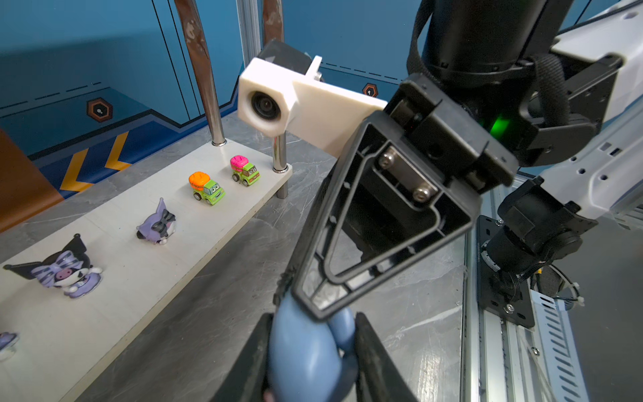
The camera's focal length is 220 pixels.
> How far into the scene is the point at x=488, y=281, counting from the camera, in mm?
364 millimetres
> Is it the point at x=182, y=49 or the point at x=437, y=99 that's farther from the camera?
the point at x=182, y=49
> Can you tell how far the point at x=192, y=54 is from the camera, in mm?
380 millimetres
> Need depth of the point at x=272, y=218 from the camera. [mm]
437 millimetres
